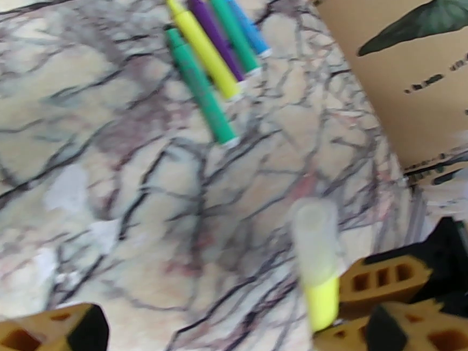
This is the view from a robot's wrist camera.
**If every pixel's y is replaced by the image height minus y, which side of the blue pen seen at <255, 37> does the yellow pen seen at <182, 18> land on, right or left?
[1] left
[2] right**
1

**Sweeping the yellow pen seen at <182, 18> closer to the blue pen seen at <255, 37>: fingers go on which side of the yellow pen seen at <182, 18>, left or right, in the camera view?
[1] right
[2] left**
2

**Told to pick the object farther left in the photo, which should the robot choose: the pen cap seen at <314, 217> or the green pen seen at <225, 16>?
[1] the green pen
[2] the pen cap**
1

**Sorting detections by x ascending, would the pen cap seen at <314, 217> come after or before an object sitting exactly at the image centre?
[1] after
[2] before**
1

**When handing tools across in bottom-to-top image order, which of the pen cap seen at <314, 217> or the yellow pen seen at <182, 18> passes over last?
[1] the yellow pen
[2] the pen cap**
1

